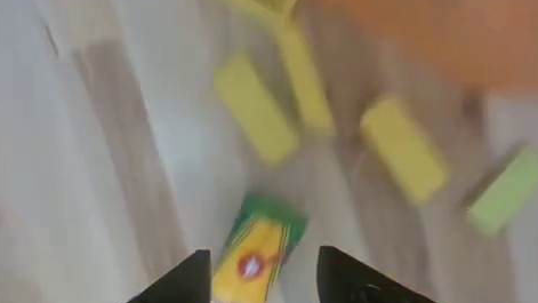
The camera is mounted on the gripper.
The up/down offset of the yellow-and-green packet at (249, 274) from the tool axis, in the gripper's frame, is 4.8 centimeters down.
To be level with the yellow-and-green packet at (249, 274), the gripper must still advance 7.2 centimeters.
